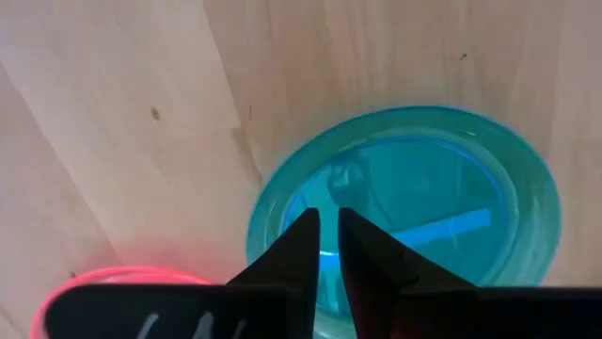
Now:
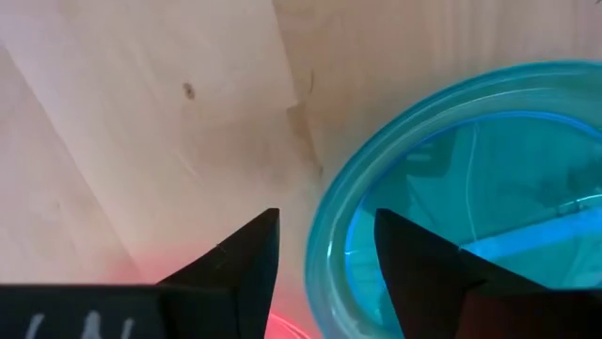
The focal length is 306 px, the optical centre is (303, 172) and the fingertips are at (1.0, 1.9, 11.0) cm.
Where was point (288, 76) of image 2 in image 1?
[231, 105]
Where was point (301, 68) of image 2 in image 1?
[241, 100]
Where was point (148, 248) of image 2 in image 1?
[126, 237]
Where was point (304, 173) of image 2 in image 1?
[247, 180]
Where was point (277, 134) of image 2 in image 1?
[224, 148]
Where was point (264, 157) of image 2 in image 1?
[215, 166]
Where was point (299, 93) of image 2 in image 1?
[240, 117]
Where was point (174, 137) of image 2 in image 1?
[144, 148]
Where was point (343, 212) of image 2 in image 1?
[275, 207]
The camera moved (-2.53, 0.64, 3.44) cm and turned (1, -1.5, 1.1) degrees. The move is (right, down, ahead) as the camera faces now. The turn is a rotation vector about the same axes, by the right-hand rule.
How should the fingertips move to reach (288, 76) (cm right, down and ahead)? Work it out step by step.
In image 1: (231, 105)
Lens distortion: small
With the camera's turn undone = (231, 105) rotated by (-1, 1.5, -1.1) degrees = (238, 112)
Parallax in x = 238 - 288 = -50 px
Pixels from centre = 238 - 303 = -65 px
Depth = (focal length * move right - pixels from centre * move ahead) / parallax = (306 * (-2.53) - (-65) * 3.44) / (-50) = (-774.18 - (-223.6)) / (-50) = -550.58 / (-50) = 11.0 cm
Right of the camera = (x - centre x) * depth / focal length = (288 - 303) * 11.0 / 306 = -0.5 cm
Down from the camera = (y - centre y) * depth / focal length = (76 - 172) * 11.0 / 306 = -3.5 cm
From the fingertips = (right, down, depth) - fingertips = (-0.5, -3.5, 11.0) - (1.0, 1.9, 11.0) = (-1.5, -5.4, 0.0) cm
Between the fingers? no
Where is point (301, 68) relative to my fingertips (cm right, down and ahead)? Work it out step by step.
In image 1: (241, 100)
Lens distortion: small
With the camera's turn undone = (241, 100) rotated by (-1, 1.5, -1.1) degrees = (248, 107)
Parallax in x = 248 - 301 = -53 px
Pixels from centre = 248 - 303 = -55 px
Depth = (focal length * move right - pixels from centre * move ahead) / parallax = (306 * (-2.53) - (-55) * 3.44) / (-53) = (-774.18 - (-189.2)) / (-53) = -584.98 / (-53) = 11.0 cm
Right of the camera = (x - centre x) * depth / focal length = (301 - 303) * 11.0 / 306 = -0.1 cm
Down from the camera = (y - centre y) * depth / focal length = (68 - 172) * 11.0 / 306 = -3.7 cm
From the fingertips = (right, down, depth) - fingertips = (-0.1, -3.7, 11.0) - (1.0, 1.9, 11.0) = (-1.1, -5.6, 0.0) cm
Between the fingers? no
